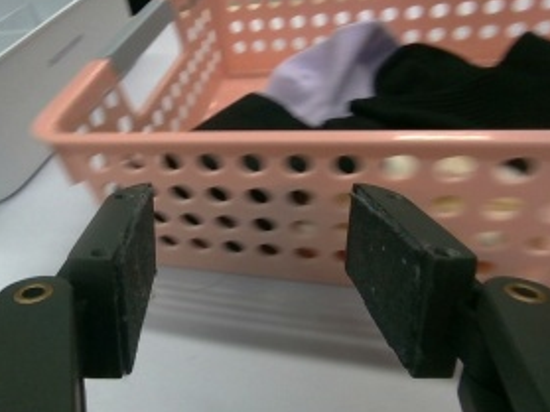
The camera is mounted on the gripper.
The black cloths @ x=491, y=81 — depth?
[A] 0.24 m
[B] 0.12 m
A
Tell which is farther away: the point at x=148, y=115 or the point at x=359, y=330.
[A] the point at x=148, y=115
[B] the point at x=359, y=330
A
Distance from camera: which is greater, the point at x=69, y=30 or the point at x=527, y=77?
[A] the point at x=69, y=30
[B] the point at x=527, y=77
A
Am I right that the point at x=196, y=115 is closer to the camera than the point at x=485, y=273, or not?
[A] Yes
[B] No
B
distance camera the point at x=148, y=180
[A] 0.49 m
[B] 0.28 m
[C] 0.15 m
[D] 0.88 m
C
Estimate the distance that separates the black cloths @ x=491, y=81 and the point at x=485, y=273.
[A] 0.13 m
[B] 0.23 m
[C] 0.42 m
A
